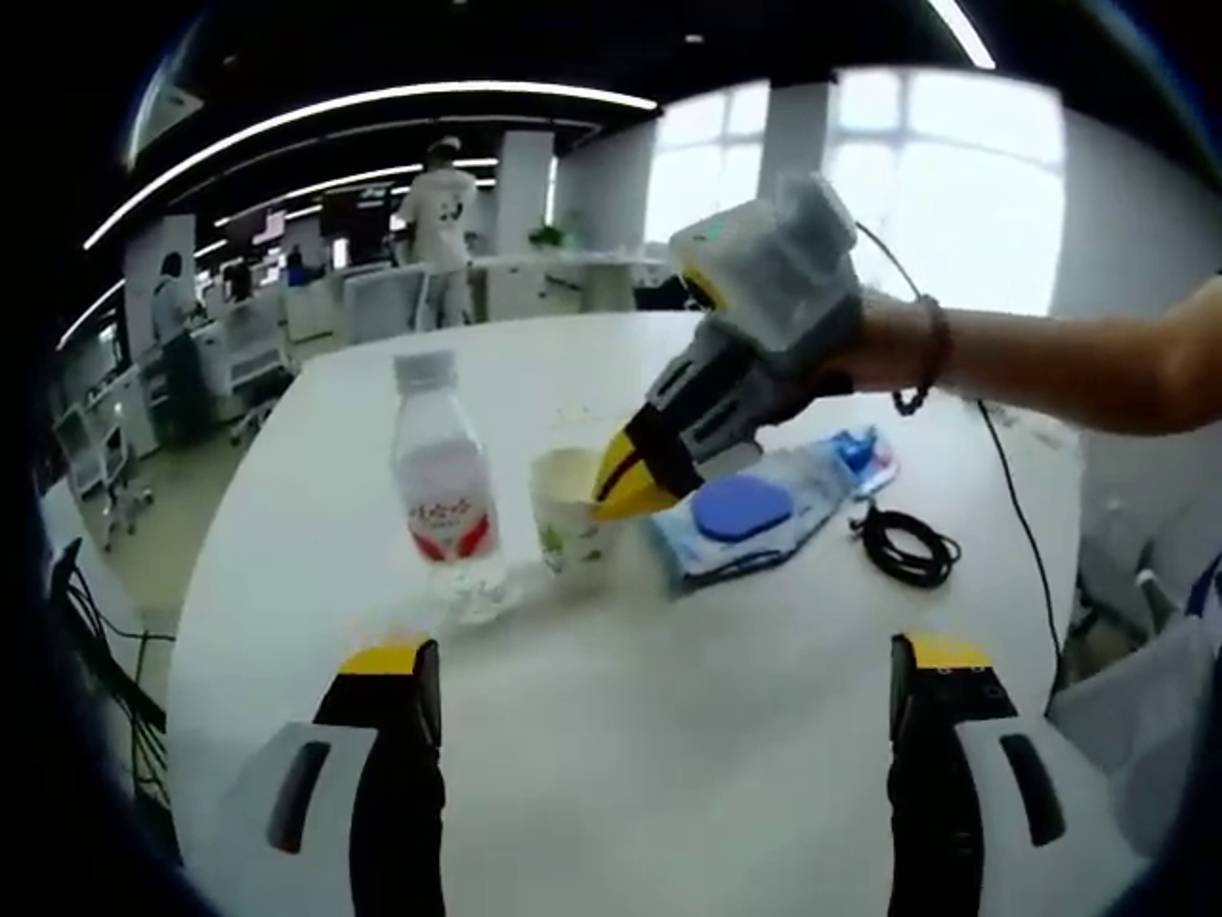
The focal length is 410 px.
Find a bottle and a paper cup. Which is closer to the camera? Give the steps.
Bottle: pixel (440, 463), depth ≈ 17.6 cm
Paper cup: pixel (575, 543), depth ≈ 24.6 cm
Compare the depths: 17.6 < 24.6
Closer to the camera: bottle
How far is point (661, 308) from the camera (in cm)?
263.2
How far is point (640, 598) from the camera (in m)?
0.278
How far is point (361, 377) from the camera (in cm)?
58.7
